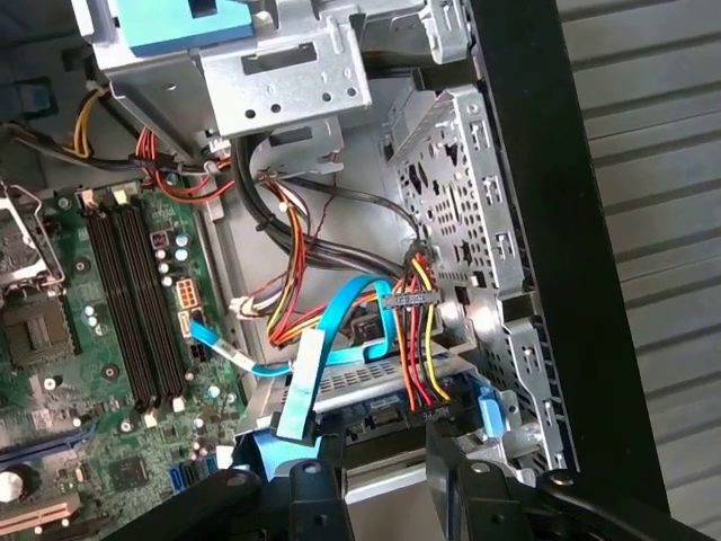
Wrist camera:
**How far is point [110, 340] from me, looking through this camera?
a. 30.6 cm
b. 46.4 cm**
a

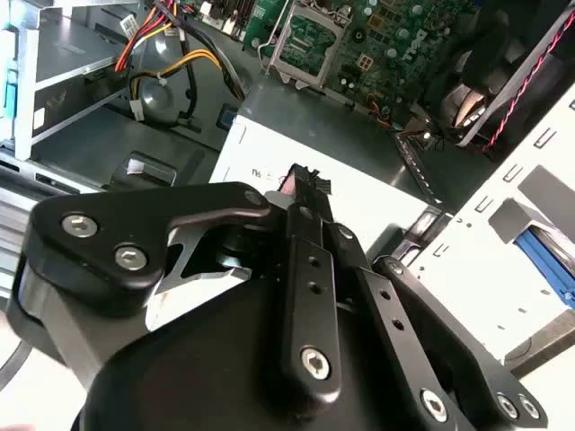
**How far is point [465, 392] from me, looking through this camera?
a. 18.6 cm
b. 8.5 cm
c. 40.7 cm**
b

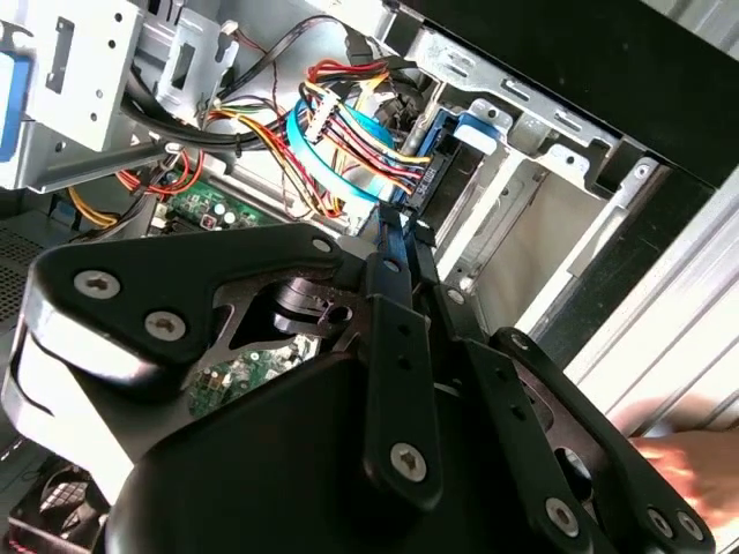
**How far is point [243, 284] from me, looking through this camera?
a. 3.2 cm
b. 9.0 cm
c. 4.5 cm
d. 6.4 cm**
b

